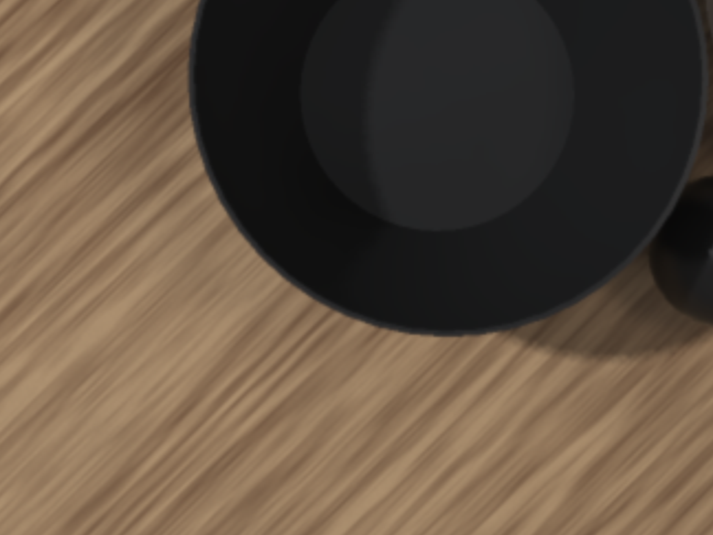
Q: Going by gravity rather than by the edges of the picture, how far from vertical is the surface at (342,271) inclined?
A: 20°
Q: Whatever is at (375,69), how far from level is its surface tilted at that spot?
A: 0°
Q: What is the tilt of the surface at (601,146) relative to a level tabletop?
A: 66°
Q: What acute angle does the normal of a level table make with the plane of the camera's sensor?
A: 88°
